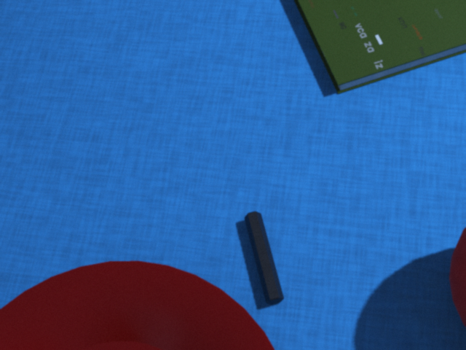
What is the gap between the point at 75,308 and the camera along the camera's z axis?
0.37 m

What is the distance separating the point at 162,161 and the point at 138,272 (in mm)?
74

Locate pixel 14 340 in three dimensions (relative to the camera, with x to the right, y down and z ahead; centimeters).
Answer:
(-10.8, 8.2, 36.8)

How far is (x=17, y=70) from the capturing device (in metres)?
0.46

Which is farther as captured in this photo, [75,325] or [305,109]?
[305,109]

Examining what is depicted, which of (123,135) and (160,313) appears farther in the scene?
(123,135)

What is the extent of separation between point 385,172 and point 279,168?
0.06 m

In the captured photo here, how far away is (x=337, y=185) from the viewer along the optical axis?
402 millimetres

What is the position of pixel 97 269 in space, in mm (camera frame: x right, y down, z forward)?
(-69, 48, 377)

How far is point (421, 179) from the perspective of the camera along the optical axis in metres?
0.40

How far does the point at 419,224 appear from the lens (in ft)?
1.27

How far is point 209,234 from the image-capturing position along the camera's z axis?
1.302 ft

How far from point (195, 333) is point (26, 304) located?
0.09 metres

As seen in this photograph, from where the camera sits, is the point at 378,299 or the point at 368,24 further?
the point at 368,24

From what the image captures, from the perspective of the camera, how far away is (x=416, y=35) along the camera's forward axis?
16.99 inches

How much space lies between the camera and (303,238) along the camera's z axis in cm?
39.0

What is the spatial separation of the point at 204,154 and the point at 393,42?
127mm

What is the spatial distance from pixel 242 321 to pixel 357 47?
0.18 meters

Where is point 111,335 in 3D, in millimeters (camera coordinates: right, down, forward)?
(-60, 80, 371)

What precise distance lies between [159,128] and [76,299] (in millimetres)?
112

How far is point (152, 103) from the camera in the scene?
0.44m
